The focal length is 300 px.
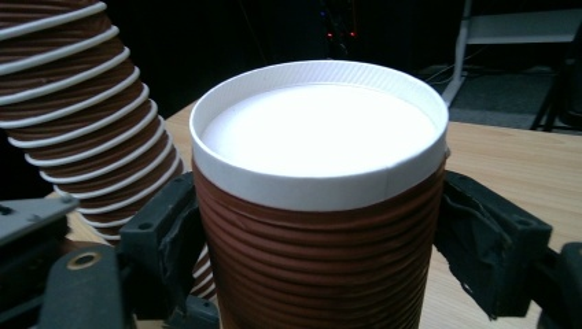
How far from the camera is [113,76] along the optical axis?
0.601 feet

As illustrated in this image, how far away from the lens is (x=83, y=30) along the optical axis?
16.5 cm

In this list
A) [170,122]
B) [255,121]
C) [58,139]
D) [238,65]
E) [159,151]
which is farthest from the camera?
[238,65]

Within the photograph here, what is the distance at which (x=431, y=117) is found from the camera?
3.06 inches

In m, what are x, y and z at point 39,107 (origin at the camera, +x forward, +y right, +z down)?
(0.164, -0.139, -0.031)

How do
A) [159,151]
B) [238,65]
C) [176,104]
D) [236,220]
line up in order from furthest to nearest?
[238,65] > [176,104] > [159,151] > [236,220]

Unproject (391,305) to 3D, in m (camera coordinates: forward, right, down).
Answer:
(0.072, 0.025, 0.034)

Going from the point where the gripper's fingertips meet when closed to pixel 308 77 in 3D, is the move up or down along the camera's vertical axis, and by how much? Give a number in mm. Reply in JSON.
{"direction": "up", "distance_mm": 35}

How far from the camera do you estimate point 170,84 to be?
1461 millimetres

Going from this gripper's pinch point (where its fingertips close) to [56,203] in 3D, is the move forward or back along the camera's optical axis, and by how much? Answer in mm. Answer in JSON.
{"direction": "forward", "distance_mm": 50}

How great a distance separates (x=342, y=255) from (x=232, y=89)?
58mm

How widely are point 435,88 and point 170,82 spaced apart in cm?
150.7

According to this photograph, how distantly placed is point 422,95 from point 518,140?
40.8 centimetres

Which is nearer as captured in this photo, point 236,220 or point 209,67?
point 236,220

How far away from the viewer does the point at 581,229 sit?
27.9 cm

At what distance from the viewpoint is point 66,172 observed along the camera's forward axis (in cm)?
18.8

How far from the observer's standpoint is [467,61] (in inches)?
73.01

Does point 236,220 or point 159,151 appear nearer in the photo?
point 236,220

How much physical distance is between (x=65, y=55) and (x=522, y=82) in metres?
2.151

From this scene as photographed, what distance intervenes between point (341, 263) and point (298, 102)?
5.0 cm

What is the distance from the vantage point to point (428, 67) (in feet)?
6.333

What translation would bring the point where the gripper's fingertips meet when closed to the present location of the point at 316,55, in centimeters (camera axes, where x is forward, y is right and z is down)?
(158.0, 13.9, -62.5)

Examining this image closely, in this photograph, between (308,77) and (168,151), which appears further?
(168,151)

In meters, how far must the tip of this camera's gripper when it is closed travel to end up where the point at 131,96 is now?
0.149

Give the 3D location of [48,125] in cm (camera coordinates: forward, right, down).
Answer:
(17.0, -13.9, -2.2)

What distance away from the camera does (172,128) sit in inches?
24.34

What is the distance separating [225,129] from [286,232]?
0.035 metres
